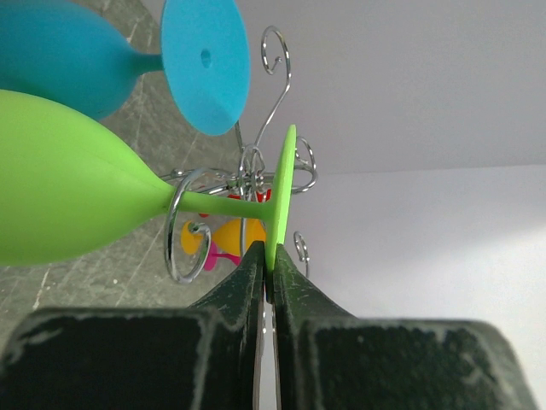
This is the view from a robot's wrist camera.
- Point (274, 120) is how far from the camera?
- About 86.3cm.
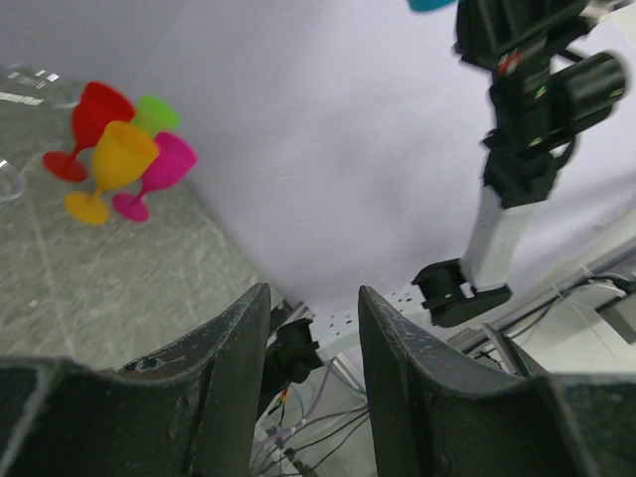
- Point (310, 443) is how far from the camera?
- About 103.4cm.
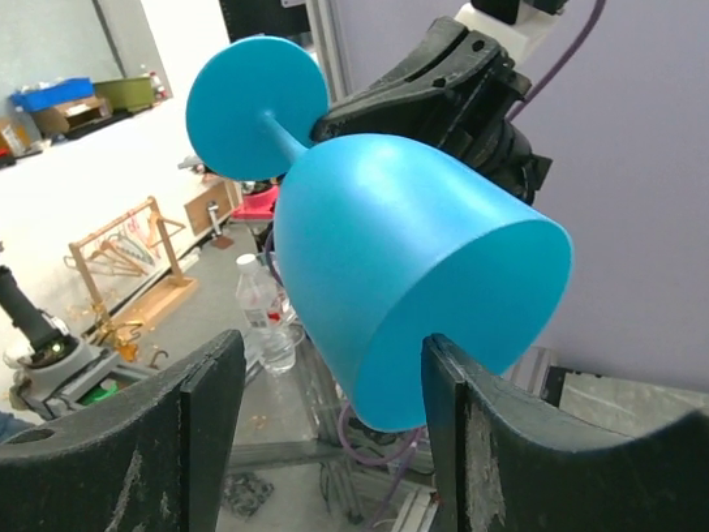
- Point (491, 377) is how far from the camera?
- About 10.3cm.
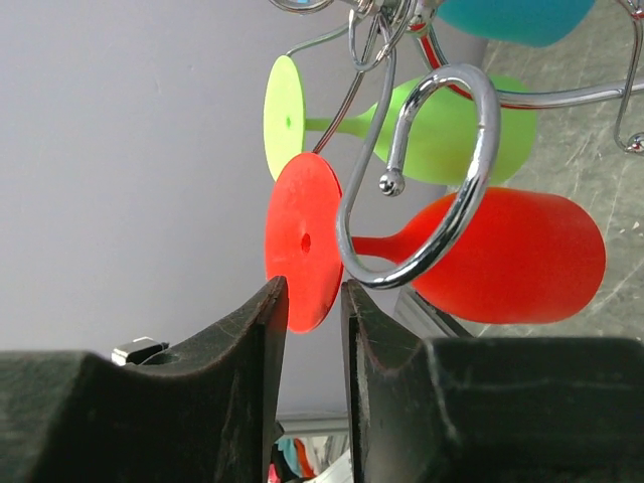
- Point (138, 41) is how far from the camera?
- About 50.2cm.
